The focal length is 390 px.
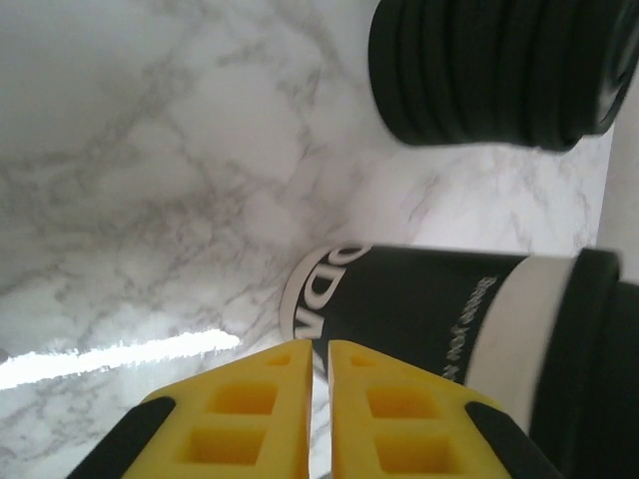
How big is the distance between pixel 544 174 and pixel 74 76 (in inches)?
16.66

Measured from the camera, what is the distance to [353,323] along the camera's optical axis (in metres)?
0.141

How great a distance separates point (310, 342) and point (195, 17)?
117 mm

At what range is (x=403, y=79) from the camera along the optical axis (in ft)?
0.606

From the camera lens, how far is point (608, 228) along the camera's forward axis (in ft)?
2.134

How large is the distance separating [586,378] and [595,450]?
0.015 meters

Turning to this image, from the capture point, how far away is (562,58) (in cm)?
14.3

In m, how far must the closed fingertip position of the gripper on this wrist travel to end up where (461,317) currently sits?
0.044

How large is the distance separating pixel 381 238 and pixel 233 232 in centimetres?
9.7

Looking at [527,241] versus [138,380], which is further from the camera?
[527,241]

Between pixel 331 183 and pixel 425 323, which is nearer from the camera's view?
pixel 425 323

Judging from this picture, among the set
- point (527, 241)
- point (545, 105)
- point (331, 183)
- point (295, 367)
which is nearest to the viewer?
point (295, 367)

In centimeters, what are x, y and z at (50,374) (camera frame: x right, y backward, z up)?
(-8.1, -11.7, -4.2)

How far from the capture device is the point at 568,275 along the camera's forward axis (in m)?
0.102

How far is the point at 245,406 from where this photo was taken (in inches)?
2.80

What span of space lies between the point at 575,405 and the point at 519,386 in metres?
0.011

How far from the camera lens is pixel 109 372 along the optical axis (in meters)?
0.129

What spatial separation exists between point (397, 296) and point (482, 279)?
28 millimetres

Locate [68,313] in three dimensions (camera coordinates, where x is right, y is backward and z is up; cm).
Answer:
(-7.7, -11.9, -2.3)

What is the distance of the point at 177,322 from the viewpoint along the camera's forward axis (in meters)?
0.144

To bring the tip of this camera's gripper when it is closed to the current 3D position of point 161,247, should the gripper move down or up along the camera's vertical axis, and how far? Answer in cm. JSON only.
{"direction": "up", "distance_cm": 2.6}

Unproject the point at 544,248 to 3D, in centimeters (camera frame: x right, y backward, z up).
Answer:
(25.4, -43.5, -1.2)

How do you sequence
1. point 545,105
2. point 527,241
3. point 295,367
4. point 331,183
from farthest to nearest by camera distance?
point 527,241, point 331,183, point 545,105, point 295,367

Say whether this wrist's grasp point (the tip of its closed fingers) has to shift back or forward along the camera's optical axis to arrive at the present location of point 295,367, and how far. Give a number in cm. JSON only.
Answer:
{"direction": "back", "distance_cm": 2.1}

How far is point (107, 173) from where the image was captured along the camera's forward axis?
12.1 centimetres

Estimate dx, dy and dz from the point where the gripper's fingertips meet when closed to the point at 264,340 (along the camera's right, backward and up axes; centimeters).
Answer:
(-2.5, -7.8, -1.6)

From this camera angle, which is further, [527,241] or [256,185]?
[527,241]
